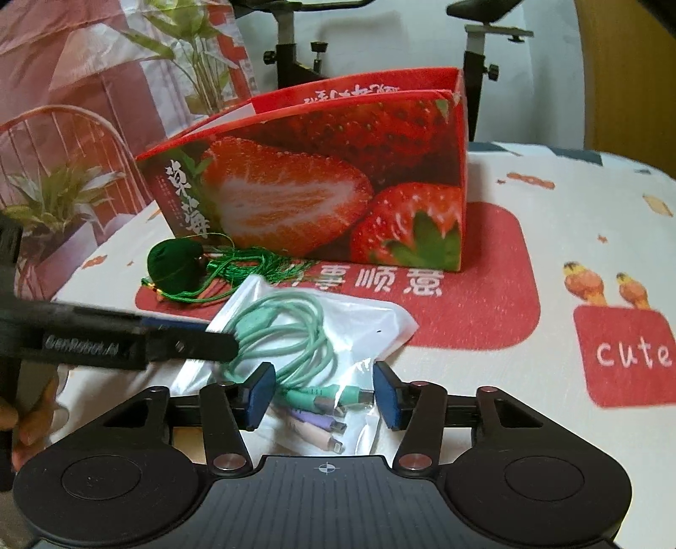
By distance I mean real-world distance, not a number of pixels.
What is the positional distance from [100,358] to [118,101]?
1.992 ft

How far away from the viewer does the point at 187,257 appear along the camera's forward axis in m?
0.271

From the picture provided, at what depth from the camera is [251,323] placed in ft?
0.635

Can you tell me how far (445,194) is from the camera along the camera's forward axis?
0.182 metres

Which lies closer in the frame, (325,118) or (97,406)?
(325,118)

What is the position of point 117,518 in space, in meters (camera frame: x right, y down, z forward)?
(-0.035, 0.038, 0.034)

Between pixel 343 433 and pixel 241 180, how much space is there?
20.2 cm

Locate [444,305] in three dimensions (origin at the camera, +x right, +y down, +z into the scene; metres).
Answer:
(0.079, 0.006, 0.202)

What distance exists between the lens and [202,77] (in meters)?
0.613

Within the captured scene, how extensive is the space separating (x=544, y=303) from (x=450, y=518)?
0.190 meters

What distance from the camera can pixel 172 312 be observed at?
270 mm

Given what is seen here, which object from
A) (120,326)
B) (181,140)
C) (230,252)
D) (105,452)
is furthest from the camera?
(230,252)

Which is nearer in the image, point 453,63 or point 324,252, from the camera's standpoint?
point 324,252

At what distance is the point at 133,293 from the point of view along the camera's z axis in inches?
12.50

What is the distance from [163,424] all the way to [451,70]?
1.342 ft

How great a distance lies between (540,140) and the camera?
2.784 ft

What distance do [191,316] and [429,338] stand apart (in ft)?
0.641

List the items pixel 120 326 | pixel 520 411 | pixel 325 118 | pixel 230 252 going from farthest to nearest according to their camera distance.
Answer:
pixel 230 252
pixel 325 118
pixel 120 326
pixel 520 411

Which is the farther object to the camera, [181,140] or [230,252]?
[230,252]

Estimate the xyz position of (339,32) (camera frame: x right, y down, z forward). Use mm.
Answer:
(49, -1018, 902)

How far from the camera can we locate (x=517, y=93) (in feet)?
2.736

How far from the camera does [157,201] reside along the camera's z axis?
30.2 cm

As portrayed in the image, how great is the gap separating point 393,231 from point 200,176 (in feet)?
0.567
